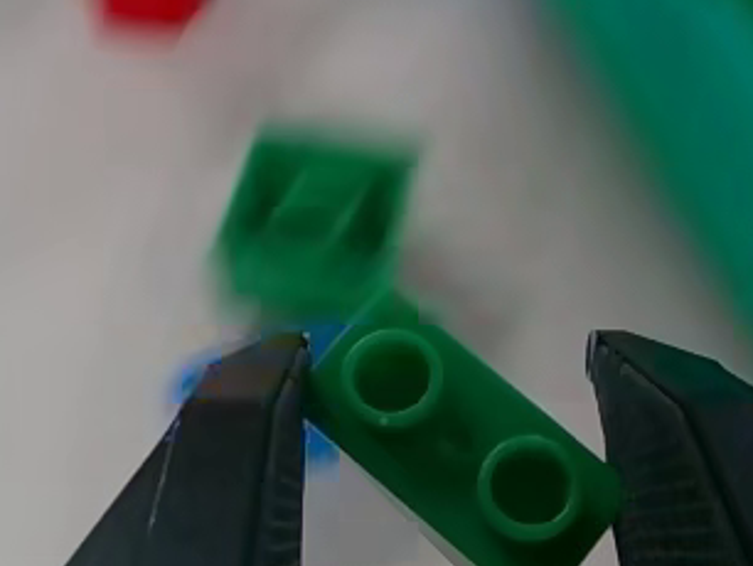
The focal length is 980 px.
Question: Which half of the frame is the better place to drop a tool that must not touch the small green plastic brick @ 513,500, left or right?
Answer: Left.

Question: Imagine arms parked at each side of the frame. Which arm, left or right, would need to stretch more to reach the small green plastic brick @ 513,500?
Answer: Left.

